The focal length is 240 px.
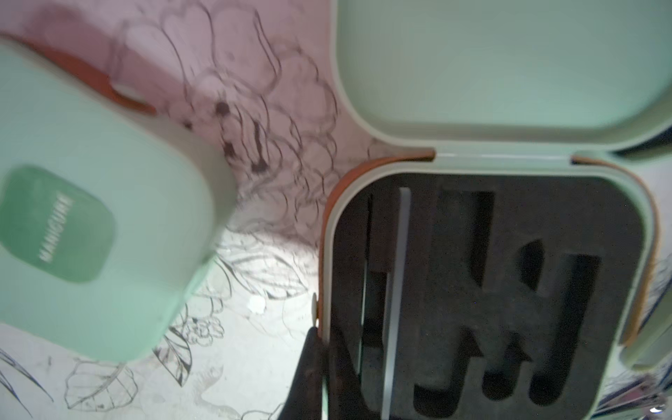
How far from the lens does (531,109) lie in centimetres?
7.4

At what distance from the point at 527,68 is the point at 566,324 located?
8.8 centimetres

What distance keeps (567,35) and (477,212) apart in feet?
0.174

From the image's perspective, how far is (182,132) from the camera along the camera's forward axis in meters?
0.102

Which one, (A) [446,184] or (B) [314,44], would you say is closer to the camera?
(A) [446,184]

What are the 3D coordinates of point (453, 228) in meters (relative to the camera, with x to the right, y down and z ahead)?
(0.045, 0.007, 0.081)

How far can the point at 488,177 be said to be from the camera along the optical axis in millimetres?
73

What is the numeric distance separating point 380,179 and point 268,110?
6.2 cm

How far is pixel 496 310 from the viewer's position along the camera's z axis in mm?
89

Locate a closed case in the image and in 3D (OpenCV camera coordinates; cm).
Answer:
[91, 218], at (-8.9, 0.4, 9.0)

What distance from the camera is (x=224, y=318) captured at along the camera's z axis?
13.9cm

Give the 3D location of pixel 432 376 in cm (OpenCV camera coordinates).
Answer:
(4.4, 6.4, 9.5)

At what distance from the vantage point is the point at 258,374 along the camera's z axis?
0.153 m

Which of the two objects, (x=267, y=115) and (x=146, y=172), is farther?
(x=267, y=115)

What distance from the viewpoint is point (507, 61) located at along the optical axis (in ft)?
0.230

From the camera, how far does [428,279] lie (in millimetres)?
85

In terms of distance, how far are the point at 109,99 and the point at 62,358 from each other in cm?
16.0
